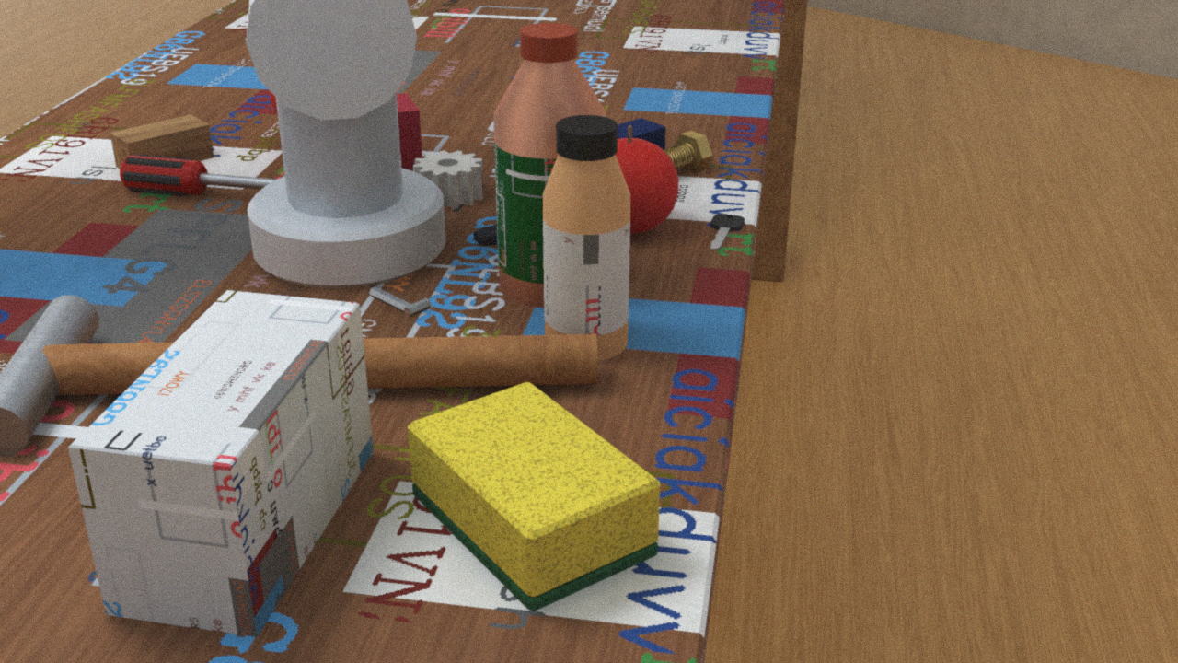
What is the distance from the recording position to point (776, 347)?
228.2 centimetres

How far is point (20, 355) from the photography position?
60.4 cm

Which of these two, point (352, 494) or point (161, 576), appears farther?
point (352, 494)

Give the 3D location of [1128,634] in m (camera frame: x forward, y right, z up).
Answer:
(1.620, 0.687, -0.386)

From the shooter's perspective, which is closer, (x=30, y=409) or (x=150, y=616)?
(x=150, y=616)

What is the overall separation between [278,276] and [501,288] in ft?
0.424

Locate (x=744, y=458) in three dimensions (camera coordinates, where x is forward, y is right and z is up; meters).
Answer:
(1.970, 0.242, -0.196)

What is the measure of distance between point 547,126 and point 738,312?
0.148 m

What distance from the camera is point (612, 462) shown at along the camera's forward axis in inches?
20.00

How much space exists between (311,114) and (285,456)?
263 millimetres

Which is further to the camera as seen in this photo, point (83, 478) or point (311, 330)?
point (311, 330)

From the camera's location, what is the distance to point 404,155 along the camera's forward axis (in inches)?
34.59

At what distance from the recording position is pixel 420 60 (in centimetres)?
112.9

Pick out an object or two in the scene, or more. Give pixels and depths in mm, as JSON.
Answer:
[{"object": "gear", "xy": [454, 176], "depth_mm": 822}, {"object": "box", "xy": [226, 461], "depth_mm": 436}]

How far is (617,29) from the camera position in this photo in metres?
1.221

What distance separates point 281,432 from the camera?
47.4cm

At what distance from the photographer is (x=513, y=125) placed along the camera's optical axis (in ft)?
2.179
